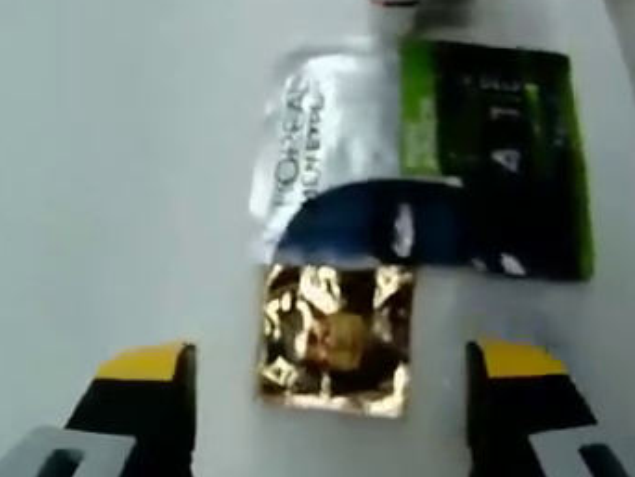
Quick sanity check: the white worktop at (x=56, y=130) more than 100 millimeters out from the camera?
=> Yes.
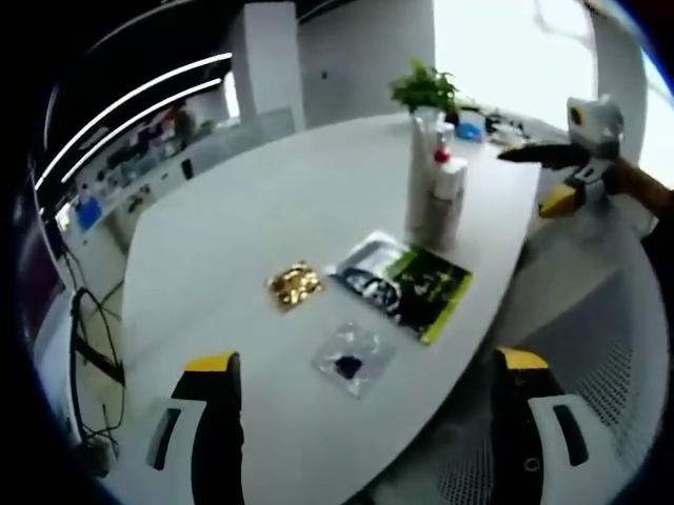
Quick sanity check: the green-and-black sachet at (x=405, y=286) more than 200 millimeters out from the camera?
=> Yes.
